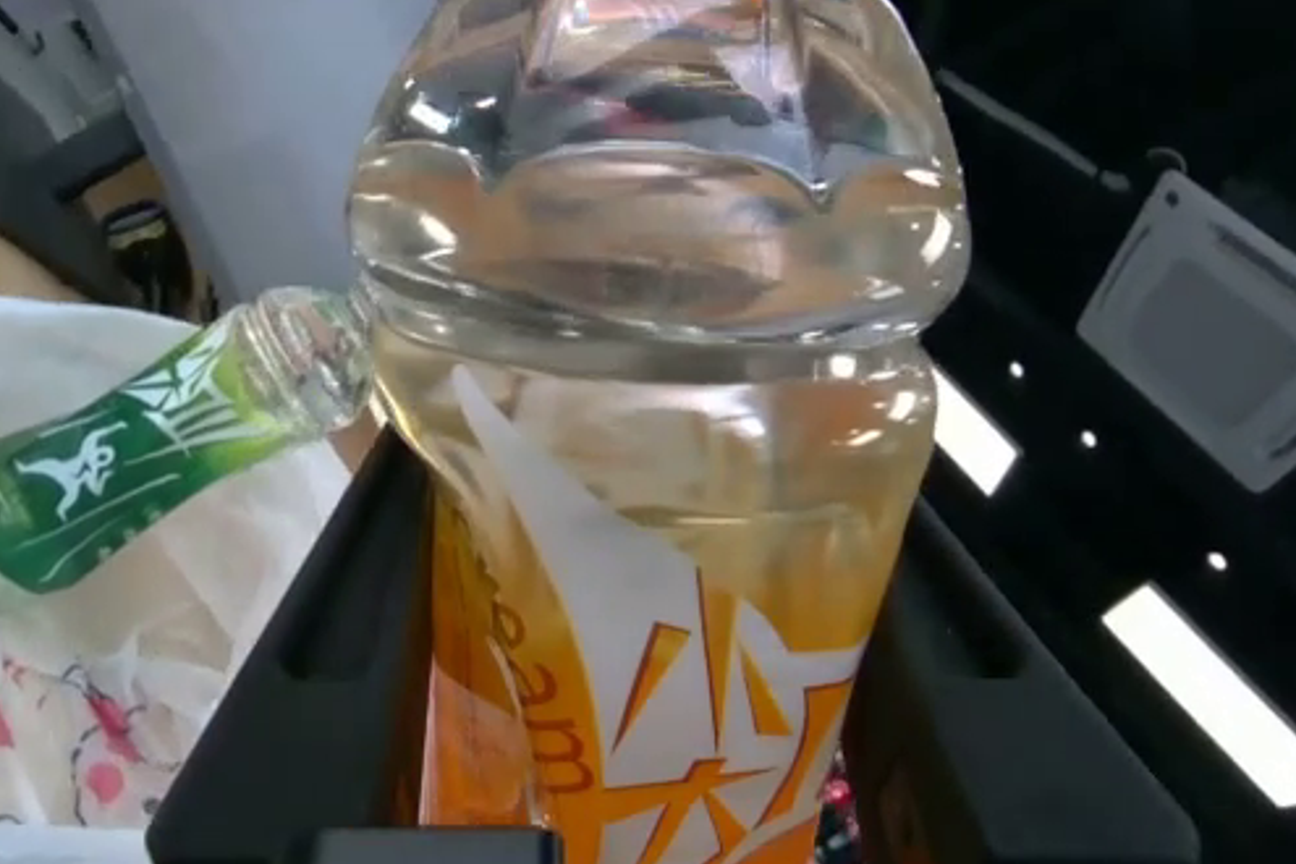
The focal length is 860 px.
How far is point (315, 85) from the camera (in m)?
0.728
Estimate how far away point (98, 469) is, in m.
0.356
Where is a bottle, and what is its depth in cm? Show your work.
Location: (66, 485)
Edges: (124, 385), (185, 501)
Apparent span = sqrt((185 - 124)^2 + (501 - 385)^2) = 131 px
Real span ≈ 5.5 cm
Depth = focal length * real span / apparent span = 860 * 5.5 / 131 = 36.1 cm
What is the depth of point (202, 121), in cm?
70.1
